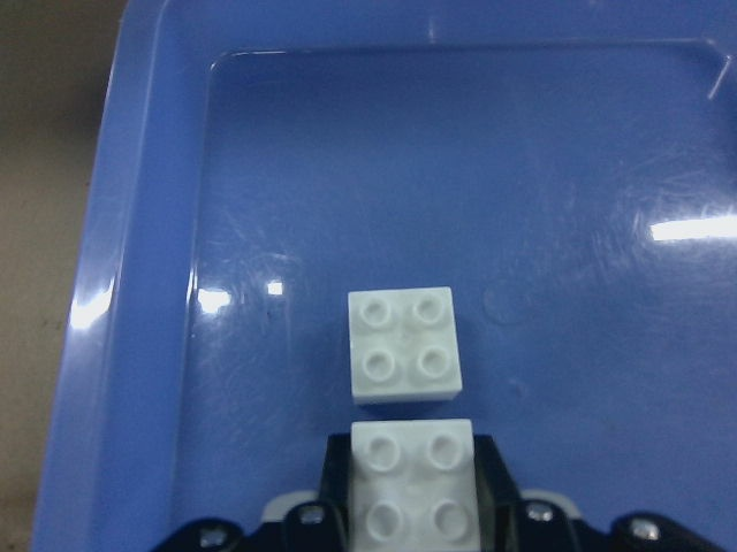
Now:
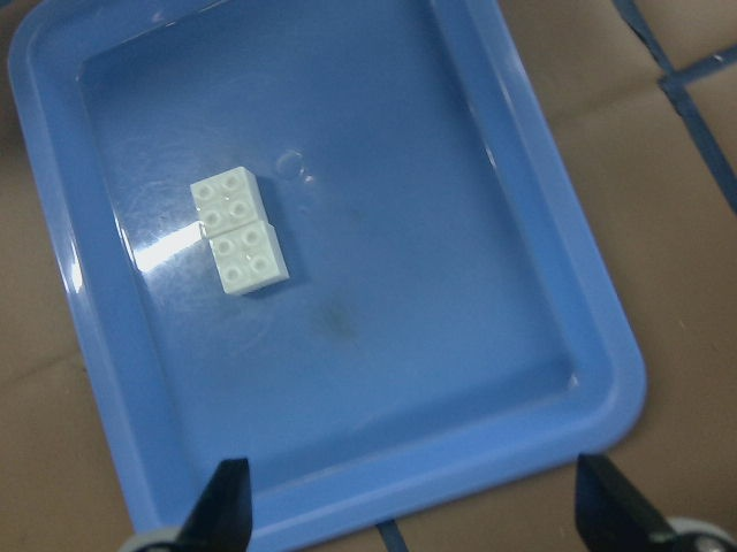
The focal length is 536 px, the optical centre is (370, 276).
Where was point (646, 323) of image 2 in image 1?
out of view
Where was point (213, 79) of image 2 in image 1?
[419, 141]
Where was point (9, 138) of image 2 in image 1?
[71, 111]
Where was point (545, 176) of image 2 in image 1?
out of view
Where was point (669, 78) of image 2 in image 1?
out of view
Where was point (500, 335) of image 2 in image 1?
out of view
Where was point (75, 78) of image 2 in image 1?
[209, 68]
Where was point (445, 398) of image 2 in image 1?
out of view
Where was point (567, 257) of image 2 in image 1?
out of view
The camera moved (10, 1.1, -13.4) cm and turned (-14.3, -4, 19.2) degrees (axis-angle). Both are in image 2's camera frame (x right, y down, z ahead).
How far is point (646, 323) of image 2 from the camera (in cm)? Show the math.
In image 1: out of view, so can't triangulate
Estimated depth ≈ 27.5 cm
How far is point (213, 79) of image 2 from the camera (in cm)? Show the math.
In image 1: (419, 141)
Lens distortion: small
Corrected for the turn = (419, 141) rotated by (14.3, 4, -19.2) degrees = (387, -30)
Parallax in x = 387 - 213 = 174 px
Pixels from centre = 387 - 370 = 17 px
Depth = (focal length · move right - pixels from centre · move ahead) / parallax = (536 · 10 - 17 · (-13.4)) / 174 = (5360 - (-227.8)) / 174 = 5587.8 / 174 = 32.1 cm
